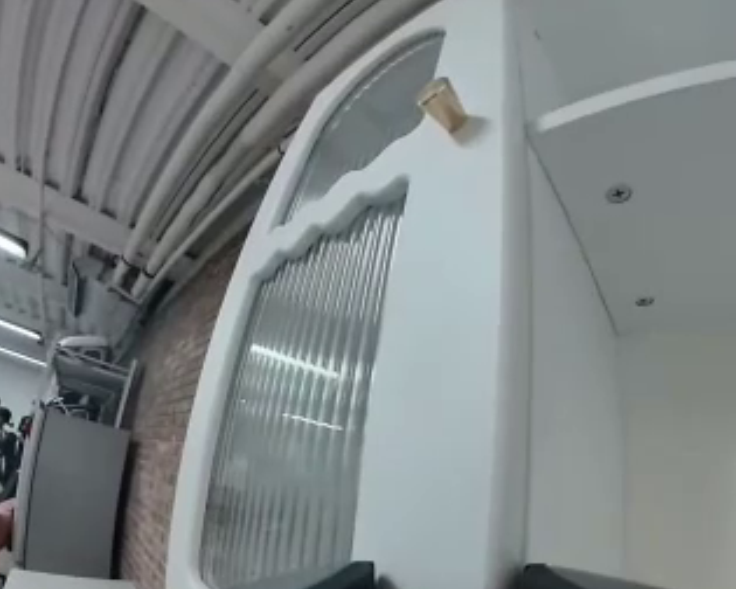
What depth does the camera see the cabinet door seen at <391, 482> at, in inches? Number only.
4.1

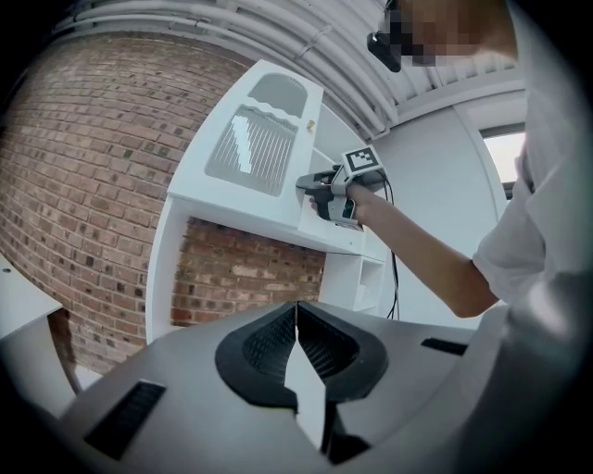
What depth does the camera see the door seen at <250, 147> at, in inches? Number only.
12.7

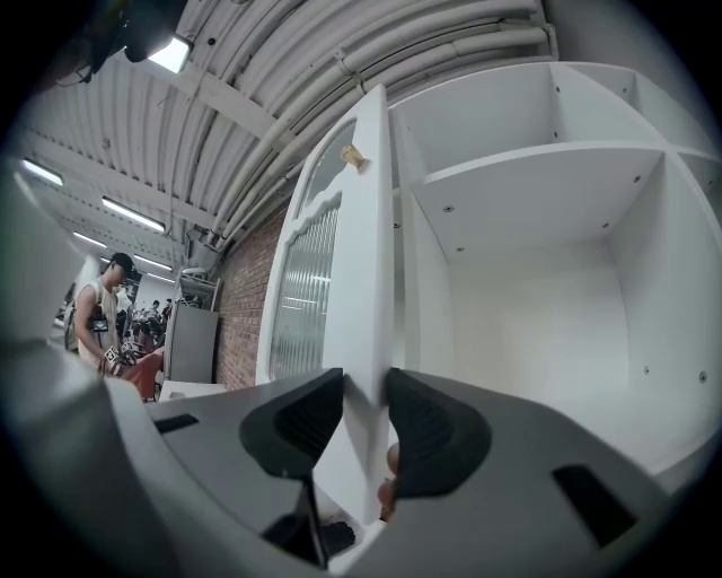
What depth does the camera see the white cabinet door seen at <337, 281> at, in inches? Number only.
5.3

